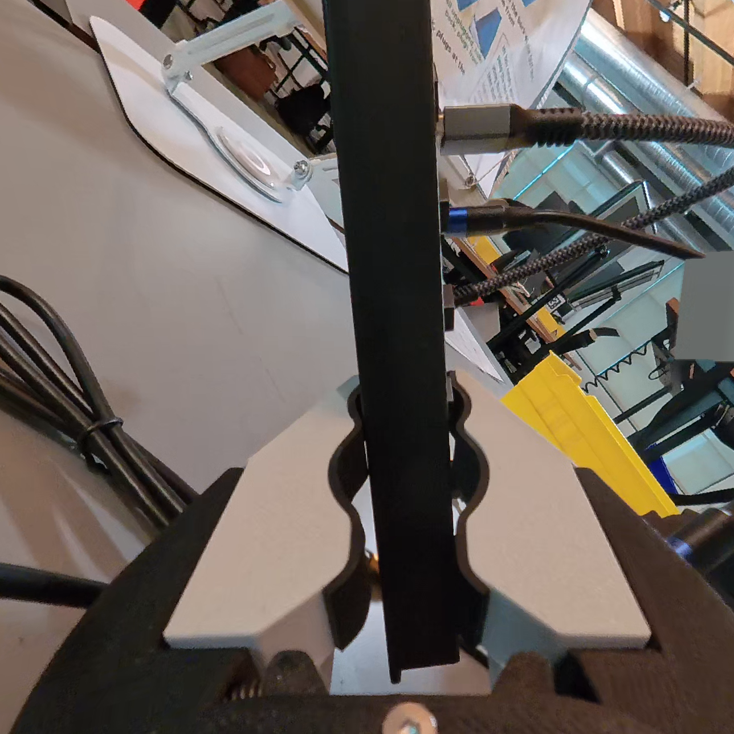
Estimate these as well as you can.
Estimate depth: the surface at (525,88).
~42.5 centimeters

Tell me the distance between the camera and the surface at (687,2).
~416.1 centimeters

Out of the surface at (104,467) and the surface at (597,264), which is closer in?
The surface at (104,467)

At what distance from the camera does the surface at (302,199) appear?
~51.0 centimeters

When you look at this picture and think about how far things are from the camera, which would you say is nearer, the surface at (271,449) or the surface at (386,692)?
The surface at (271,449)

